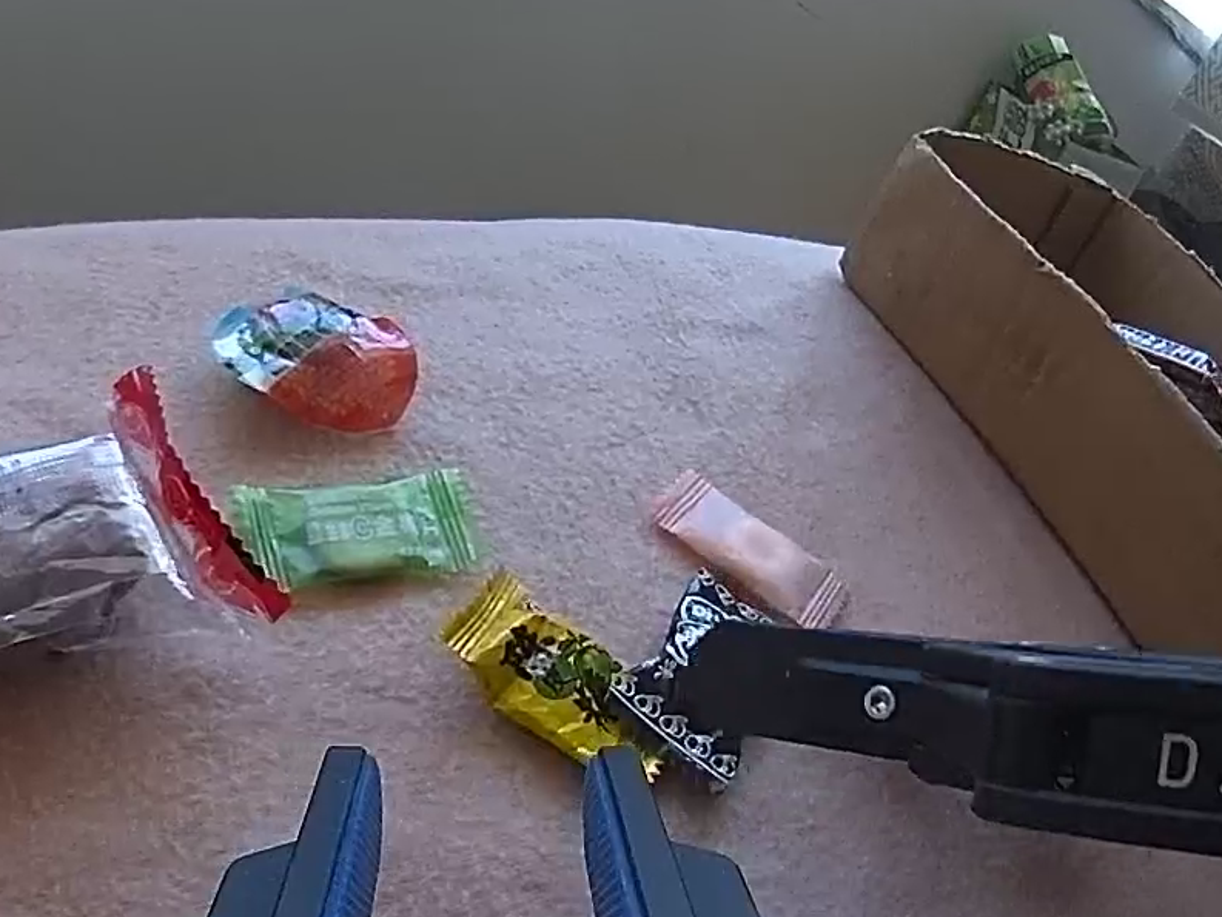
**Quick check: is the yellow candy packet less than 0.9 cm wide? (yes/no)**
no

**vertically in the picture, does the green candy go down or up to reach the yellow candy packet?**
down

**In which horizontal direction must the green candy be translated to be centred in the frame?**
right

